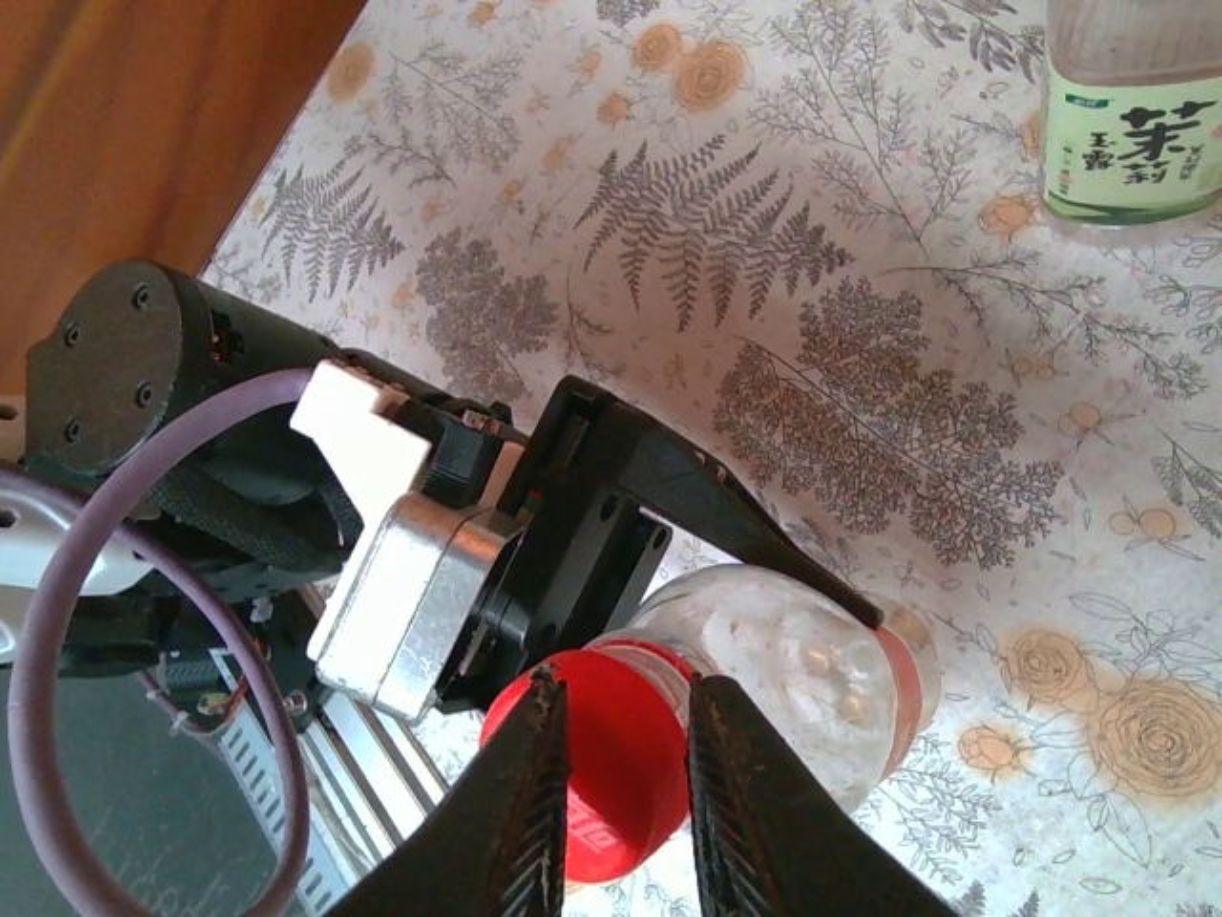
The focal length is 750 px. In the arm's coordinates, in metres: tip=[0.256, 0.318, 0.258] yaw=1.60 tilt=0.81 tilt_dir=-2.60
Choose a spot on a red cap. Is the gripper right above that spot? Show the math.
Red cap: pixel (625, 734)
Where the gripper would land: (649, 709)
Gap right in the image ≈ -0.003 m
Gap up in the image ≈ -0.003 m
Image right, in the arm's axes = (cos(yaw), sin(yaw)) = (cos(1.60), sin(1.60)) = (-0.029, 1.000)
Image up, in the arm's axes = (-sin(yaw), cos(yaw)) = (-1.000, -0.029)
Move = gap right * image right + gap up * image up = -0.003 * (-0.029, 1.000) + (-0.003) * (-1.000, -0.029) = (0.003, -0.003) m
Goal = tip + move = (0.256, 0.318) + (0.003, -0.003) = (0.259, 0.315) m
Length of the move = sqrt(0.003^2 + (-0.003)^2) = 0.004 m
Lined up (within 0.02 m)? 0.004 < 0.02, so yes
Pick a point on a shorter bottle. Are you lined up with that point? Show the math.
Shorter bottle: pixel (846, 688)
Where the gripper would land: (649, 709)
Gap right in the image ≈ 0.009 m
Gap up in the image ≈ -0.003 m
Image right, in the arm's axes = (cos(yaw), sin(yaw)) = (cos(1.60), sin(1.60)) = (-0.029, 1.000)
Image up, in the arm's axes = (-sin(yaw), cos(yaw)) = (-1.000, -0.029)
Move = gap right * image right + gap up * image up = 0.009 * (-0.029, 1.000) + (-0.003) * (-1.000, -0.029) = (0.003, 0.009) m
Goal = tip + move = (0.256, 0.318) + (0.003, 0.009) = (0.259, 0.327) m
Length of the move = sqrt(0.003^2 + 0.009^2) = 0.009 m
Lined up (within 0.02 m)? 0.009 < 0.02, so yes
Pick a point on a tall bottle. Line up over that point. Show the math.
Tall bottle: pixel (1135, 65)
Where the gripper would land: (649, 709)
Gap right in the image ≈ 0.088 m
Gap up in the image ≈ 0.150 m
Image right, in the arm's axes = (cos(yaw), sin(yaw)) = (cos(1.60), sin(1.60)) = (-0.029, 1.000)
Image up, in the arm's axes = (-sin(yaw), cos(yaw)) = (-1.000, -0.029)
Move = gap right * image right + gap up * image up = 0.088 * (-0.029, 1.000) + 0.150 * (-1.000, -0.029) = (-0.153, 0.084) m
Goal = tip + move = (0.256, 0.318) + (-0.153, 0.084) = (0.103, 0.402) m
Length of the move = sqrt((-0.153)^2 + 0.084^2) = 0.175 m
Already lined up (within 0.02 m)? 0.175 >= 0.02, so no
